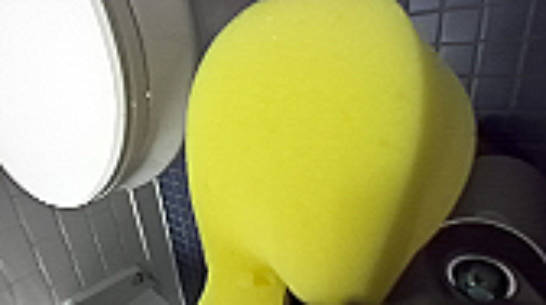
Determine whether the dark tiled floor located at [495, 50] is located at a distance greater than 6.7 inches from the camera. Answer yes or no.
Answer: yes
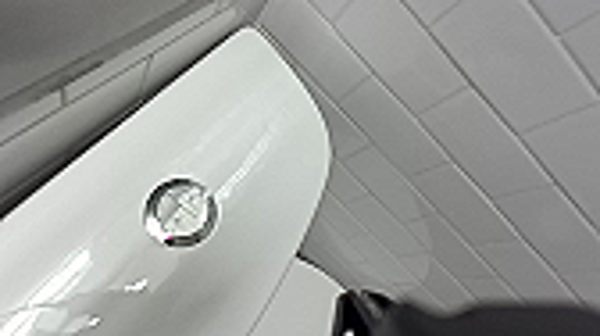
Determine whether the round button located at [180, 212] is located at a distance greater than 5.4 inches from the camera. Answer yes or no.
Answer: yes
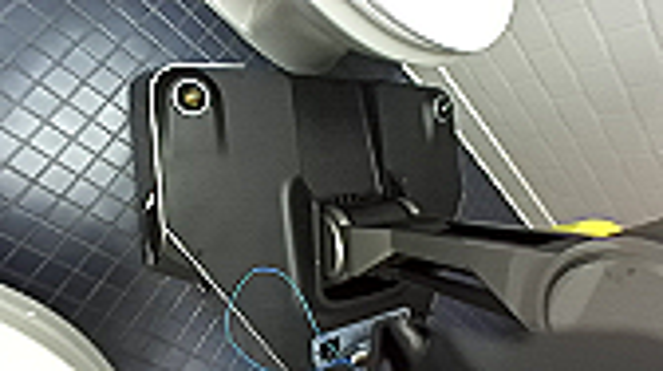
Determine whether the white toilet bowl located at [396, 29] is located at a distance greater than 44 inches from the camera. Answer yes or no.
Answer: no
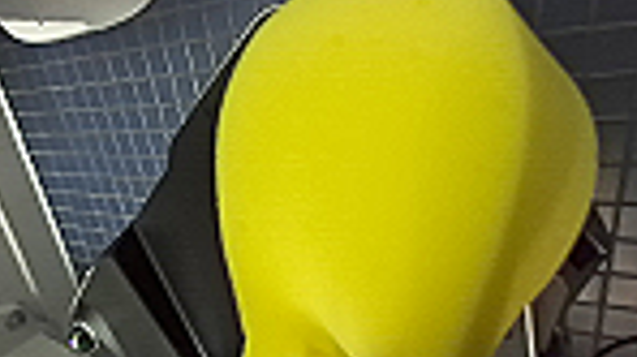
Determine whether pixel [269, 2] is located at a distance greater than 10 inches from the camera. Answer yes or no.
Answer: yes
